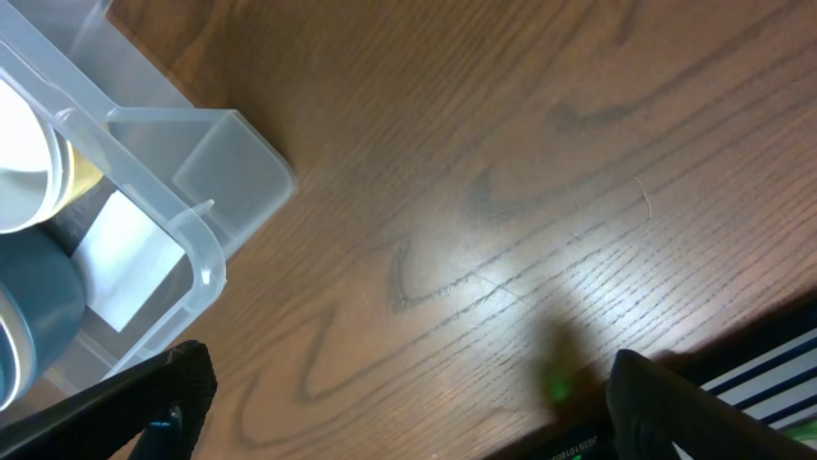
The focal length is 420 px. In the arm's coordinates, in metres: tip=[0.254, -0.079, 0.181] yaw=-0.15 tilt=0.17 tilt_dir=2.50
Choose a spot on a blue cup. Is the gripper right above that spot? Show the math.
Blue cup: at (41, 281)
Going straight down, the gripper lands at: (449, 181)
Offset right in the picture: about -0.289 m
Offset up in the picture: about -0.073 m
Picture right, in the arm's axes = (cos(yaw), sin(yaw)) = (cos(-0.15), sin(-0.15)) = (0.989, -0.149)
Picture up, in the arm's axes = (-sin(yaw), cos(yaw)) = (0.149, 0.989)
Move = offset right * picture right + offset up * picture up = -0.289 * (0.989, -0.149) + (-0.073) * (0.149, 0.989) = (-0.297, -0.029) m
Target = tip + move = (0.254, -0.079) + (-0.297, -0.029) = (-0.043, -0.108) m
Distance to move = sqrt((-0.297)^2 + (-0.029)^2) = 0.298 m
Lined up (within 0.02 m)? 0.298 >= 0.02, so no
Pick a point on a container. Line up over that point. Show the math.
Container: at (183, 155)
Going straight down, the gripper lands at: (449, 181)
Offset right in the picture: about -0.190 m
Offset up in the picture: about 0.013 m
Picture right, in the arm's axes = (cos(yaw), sin(yaw)) = (cos(-0.15), sin(-0.15)) = (0.989, -0.149)
Picture up, in the arm's axes = (-sin(yaw), cos(yaw)) = (0.149, 0.989)
Move = offset right * picture right + offset up * picture up = -0.190 * (0.989, -0.149) + 0.013 * (0.149, 0.989) = (-0.186, 0.041) m
Target = tip + move = (0.254, -0.079) + (-0.186, 0.041) = (0.068, -0.038) m
Distance to move = sqrt((-0.186)^2 + 0.041^2) = 0.190 m
Lined up already (within 0.02 m)? 0.190 >= 0.02, so no
